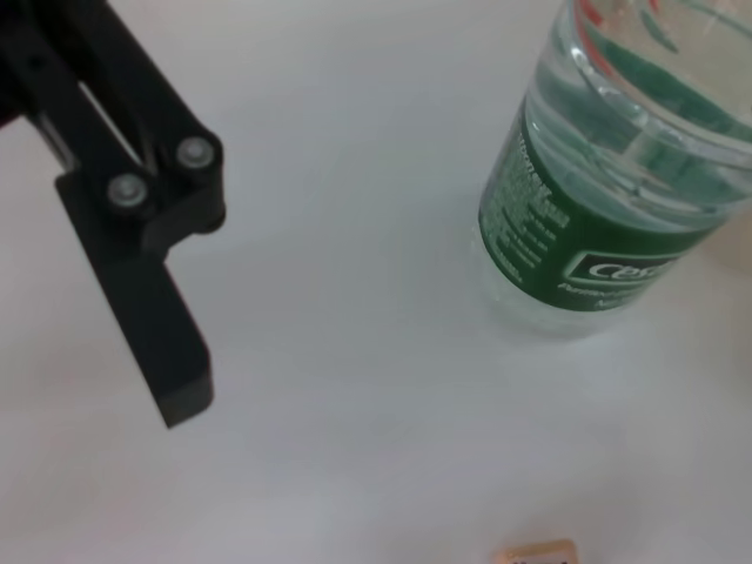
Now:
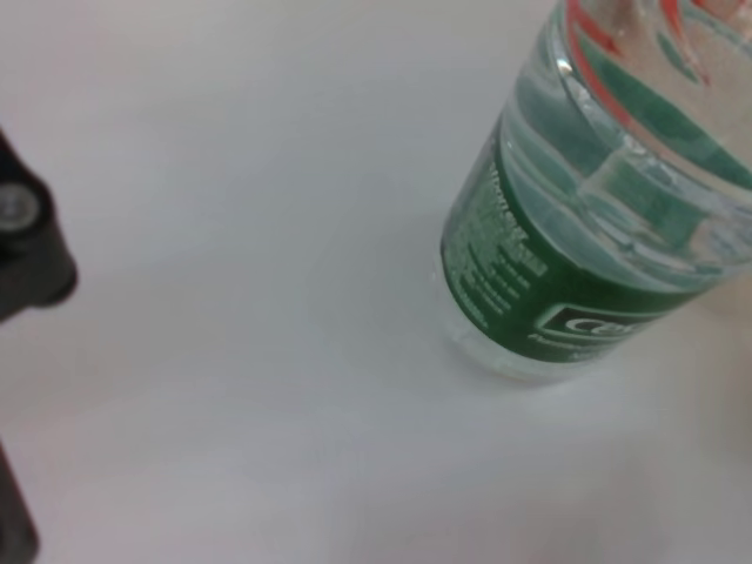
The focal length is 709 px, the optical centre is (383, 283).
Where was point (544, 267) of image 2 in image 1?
[567, 218]
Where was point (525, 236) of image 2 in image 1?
[549, 193]
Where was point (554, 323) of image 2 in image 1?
[579, 271]
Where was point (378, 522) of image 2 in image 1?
[434, 457]
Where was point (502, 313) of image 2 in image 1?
[534, 266]
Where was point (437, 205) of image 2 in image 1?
[473, 184]
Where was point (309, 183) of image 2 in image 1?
[359, 170]
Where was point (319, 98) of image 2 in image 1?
[364, 95]
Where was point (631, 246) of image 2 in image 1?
[637, 191]
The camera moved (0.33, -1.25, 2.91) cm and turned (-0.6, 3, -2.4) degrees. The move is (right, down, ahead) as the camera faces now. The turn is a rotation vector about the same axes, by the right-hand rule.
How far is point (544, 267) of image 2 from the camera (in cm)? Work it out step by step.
In image 1: (567, 218)
Lens distortion: small
Corrected for the turn = (567, 218) rotated by (0.6, -3, 2.4) degrees = (531, 218)
Disparity in y = 218 - 267 = -49 px
Pixels from centre = 218 - 283 = -65 px
Depth = (focal length * move down - pixels from centre * move ahead) / disparity = (709 * (-1.25) - (-65) * 2.91) / (-49) = (-886.25 - (-189.15)) / (-49) = -697.1 / (-49) = 14.2 cm
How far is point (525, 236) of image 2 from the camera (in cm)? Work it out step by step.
In image 1: (549, 193)
Lens distortion: small
Corrected for the turn = (549, 193) rotated by (0.6, -3, 2.4) degrees = (514, 193)
Disparity in y = 193 - 236 = -43 px
Pixels from centre = 193 - 283 = -90 px
Depth = (focal length * move down - pixels from centre * move ahead) / disparity = (709 * (-1.25) - (-90) * 2.91) / (-43) = (-886.25 - (-261.9)) / (-43) = -624.35 / (-43) = 14.5 cm
